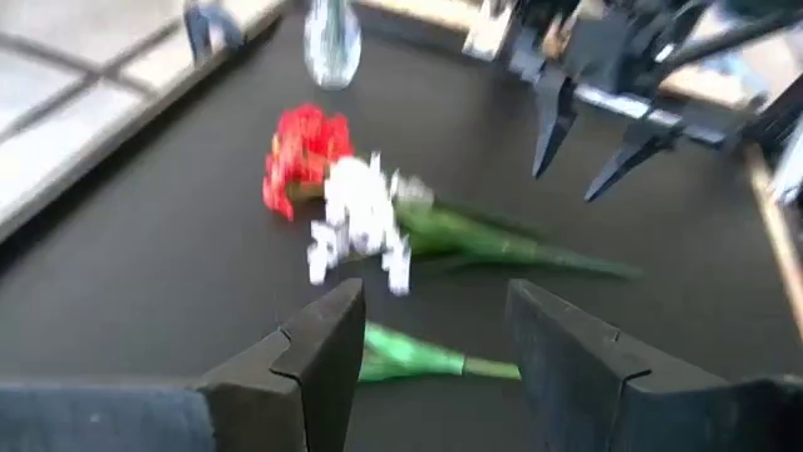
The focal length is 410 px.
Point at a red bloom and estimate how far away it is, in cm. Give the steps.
Position in the image: (310, 138)
Edge pixels: (263, 192), (333, 116)
Span in the image = √((333 - 263)² + (192 - 116)²) = 103 px
Real span ≈ 10.5 cm
Depth = focal length · real span / span in the image = 410 · 10.5 / 103 = 41.8 cm
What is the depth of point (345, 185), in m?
0.367
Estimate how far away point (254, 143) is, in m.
0.457
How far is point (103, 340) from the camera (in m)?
0.305
